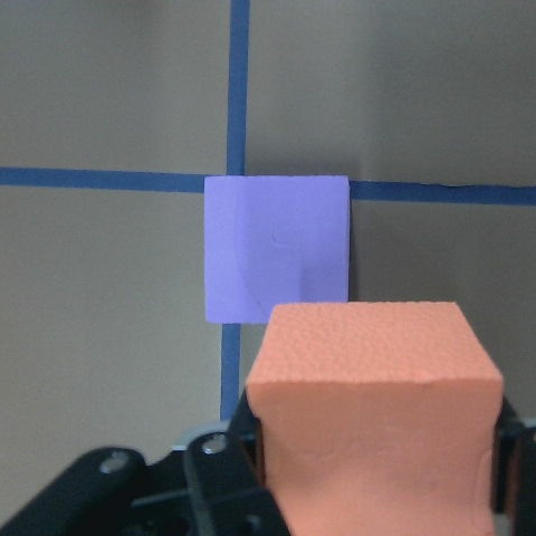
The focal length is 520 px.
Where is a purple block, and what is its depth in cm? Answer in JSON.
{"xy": [276, 231], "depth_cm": 21.3}
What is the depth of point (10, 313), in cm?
29.1
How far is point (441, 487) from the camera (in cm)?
13.1
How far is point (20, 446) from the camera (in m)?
0.30
